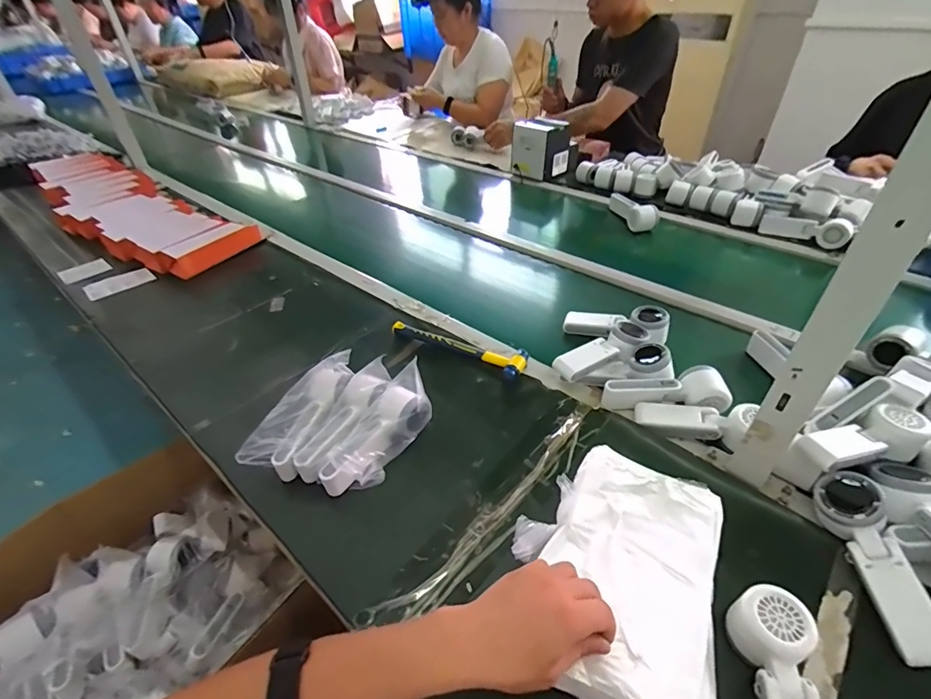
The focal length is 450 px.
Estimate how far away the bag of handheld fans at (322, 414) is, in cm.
59.5
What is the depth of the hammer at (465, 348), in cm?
75.5
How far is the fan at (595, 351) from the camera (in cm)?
69.6
